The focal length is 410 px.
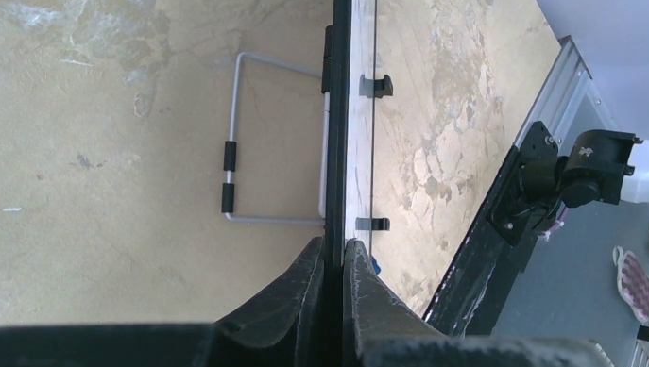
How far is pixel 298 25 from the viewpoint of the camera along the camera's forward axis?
1.357 ft

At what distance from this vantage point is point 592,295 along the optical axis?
66.7 cm

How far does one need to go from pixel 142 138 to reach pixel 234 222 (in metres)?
0.102

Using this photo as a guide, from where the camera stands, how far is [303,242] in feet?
1.319

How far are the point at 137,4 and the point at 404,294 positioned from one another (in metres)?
0.389

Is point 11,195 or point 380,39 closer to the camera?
point 11,195

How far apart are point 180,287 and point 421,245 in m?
0.273

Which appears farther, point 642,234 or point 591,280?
point 642,234

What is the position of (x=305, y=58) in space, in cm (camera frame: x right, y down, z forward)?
(-1.8, -12.8, 41.5)

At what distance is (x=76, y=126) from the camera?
0.314 meters

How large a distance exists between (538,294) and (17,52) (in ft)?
2.187

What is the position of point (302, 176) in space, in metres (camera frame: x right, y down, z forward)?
(-0.020, -0.007, 0.406)

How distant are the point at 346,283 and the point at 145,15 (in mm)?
327

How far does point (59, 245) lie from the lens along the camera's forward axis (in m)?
0.305

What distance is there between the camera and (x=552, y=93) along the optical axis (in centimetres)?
64.4

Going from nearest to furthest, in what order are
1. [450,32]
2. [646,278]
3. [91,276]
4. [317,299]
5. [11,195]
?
[317,299]
[11,195]
[91,276]
[450,32]
[646,278]

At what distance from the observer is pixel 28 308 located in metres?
0.295

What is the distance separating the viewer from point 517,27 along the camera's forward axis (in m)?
0.608

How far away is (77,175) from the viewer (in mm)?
313

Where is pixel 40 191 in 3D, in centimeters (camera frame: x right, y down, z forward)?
(-20.0, 0.5, 30.2)

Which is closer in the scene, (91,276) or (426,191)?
(91,276)

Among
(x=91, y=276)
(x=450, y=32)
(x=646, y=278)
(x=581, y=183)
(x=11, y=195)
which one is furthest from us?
(x=646, y=278)

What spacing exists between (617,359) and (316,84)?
2.501 feet
